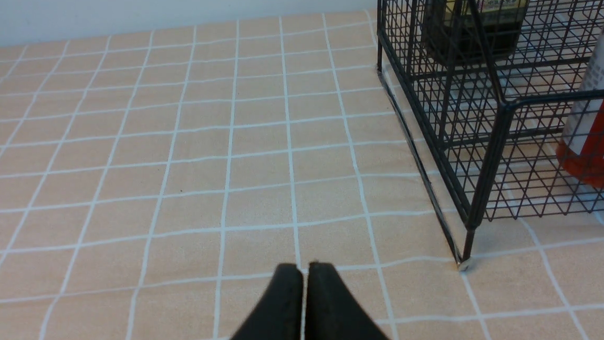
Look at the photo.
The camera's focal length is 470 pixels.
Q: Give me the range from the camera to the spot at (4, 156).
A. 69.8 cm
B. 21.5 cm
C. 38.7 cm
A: C
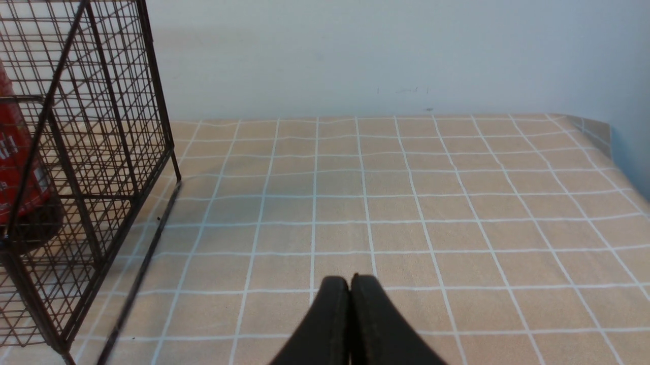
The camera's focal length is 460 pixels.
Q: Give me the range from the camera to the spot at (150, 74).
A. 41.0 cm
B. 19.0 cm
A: A
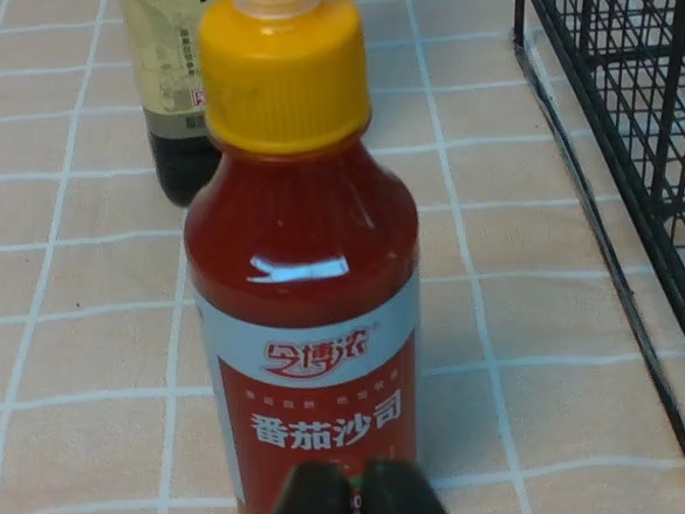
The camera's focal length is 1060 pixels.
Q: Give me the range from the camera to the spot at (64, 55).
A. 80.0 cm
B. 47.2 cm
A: B
